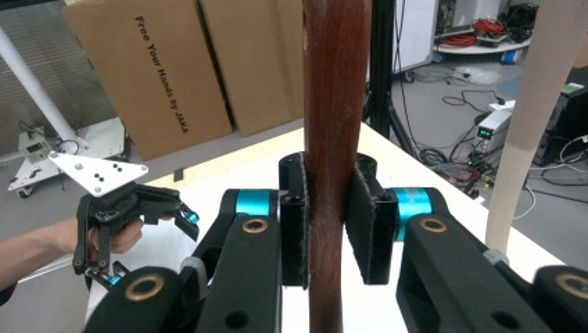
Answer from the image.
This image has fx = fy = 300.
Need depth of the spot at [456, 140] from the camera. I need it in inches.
~68.1 inches

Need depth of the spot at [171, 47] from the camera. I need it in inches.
~67.5 inches

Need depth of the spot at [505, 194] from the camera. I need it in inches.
~6.0 inches

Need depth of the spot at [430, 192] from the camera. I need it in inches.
~3.4 inches

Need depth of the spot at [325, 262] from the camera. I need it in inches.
~4.5 inches

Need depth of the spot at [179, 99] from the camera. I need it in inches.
~73.7 inches

